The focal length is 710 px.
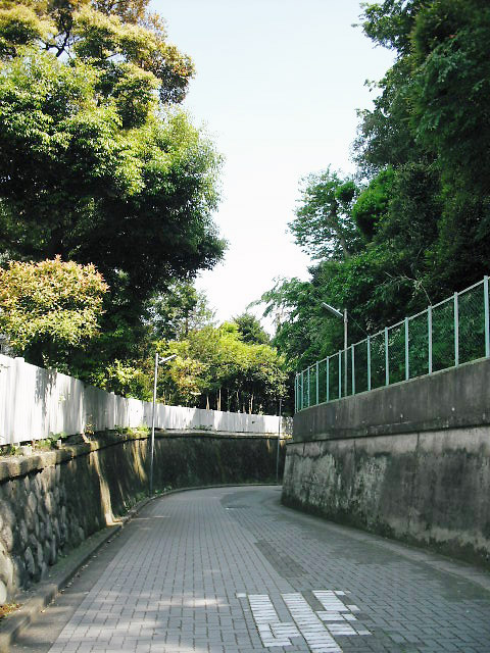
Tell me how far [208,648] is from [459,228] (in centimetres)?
1633

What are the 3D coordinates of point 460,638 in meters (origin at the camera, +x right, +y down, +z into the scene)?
(1.99, 2.87, 6.57)

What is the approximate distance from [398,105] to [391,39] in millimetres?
4361

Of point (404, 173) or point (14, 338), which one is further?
point (404, 173)

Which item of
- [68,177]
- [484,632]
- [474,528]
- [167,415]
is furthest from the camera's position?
[167,415]

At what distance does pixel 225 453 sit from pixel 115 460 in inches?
1210

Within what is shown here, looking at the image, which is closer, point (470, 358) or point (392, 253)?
point (470, 358)

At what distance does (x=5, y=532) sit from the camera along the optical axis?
7863mm

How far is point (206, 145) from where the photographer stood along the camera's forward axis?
26547mm

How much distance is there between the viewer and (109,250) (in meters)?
27.3

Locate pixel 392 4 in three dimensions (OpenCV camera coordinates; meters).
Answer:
(5.01, -10.94, 24.25)

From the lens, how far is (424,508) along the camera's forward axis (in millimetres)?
13648

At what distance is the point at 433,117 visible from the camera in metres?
12.0

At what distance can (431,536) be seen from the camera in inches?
513

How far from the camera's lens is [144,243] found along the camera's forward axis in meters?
26.8

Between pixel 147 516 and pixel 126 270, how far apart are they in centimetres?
1024

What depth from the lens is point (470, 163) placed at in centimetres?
1348

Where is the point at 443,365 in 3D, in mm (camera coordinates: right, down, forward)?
(3901, 772, 14031)

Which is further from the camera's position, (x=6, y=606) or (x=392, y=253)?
(x=392, y=253)

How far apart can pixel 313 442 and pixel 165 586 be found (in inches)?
652

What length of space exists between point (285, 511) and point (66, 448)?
1394 centimetres

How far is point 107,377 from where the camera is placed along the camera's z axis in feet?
82.8

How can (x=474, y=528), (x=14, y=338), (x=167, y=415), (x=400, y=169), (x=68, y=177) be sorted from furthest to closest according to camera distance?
(x=167, y=415) > (x=400, y=169) > (x=68, y=177) > (x=14, y=338) > (x=474, y=528)
